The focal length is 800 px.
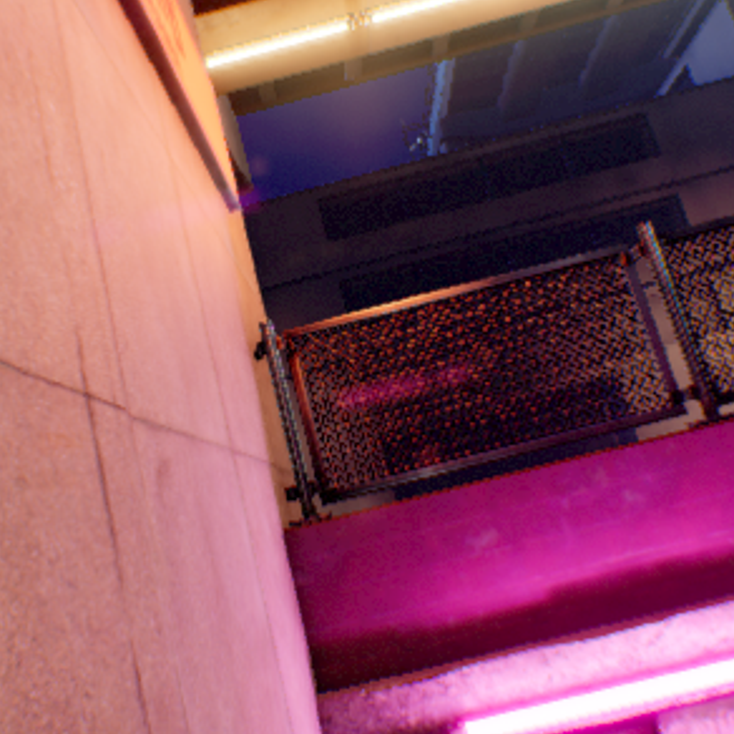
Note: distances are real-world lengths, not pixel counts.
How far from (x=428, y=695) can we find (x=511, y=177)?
83.3 ft

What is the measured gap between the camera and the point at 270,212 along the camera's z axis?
26619 mm

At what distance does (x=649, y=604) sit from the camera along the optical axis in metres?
4.50

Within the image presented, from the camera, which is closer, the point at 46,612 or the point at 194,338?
the point at 46,612

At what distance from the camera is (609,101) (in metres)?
53.1

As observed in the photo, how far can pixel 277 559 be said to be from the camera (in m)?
4.16

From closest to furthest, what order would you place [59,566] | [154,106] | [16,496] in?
[16,496], [59,566], [154,106]

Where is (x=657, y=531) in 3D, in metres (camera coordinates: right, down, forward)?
(1.54, 0.87, 4.56)

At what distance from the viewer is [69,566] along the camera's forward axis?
1.49 meters

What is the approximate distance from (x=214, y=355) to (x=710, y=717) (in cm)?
310

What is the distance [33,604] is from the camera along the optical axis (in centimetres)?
131

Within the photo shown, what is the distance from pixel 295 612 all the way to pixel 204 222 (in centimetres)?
221

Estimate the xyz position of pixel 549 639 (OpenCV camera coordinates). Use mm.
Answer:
(923, 1405, 4406)

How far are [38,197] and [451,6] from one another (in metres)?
11.3

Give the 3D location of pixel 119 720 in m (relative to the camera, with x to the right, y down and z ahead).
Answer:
(-0.49, 0.67, 1.56)

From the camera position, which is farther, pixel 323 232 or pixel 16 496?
pixel 323 232

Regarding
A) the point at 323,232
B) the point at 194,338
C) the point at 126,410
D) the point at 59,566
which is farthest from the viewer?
the point at 323,232

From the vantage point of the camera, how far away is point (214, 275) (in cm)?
442

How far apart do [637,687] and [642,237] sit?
2667 mm

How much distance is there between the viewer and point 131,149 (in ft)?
9.77

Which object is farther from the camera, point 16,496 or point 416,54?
point 416,54

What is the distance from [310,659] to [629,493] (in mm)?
1960

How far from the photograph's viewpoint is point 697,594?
451 cm
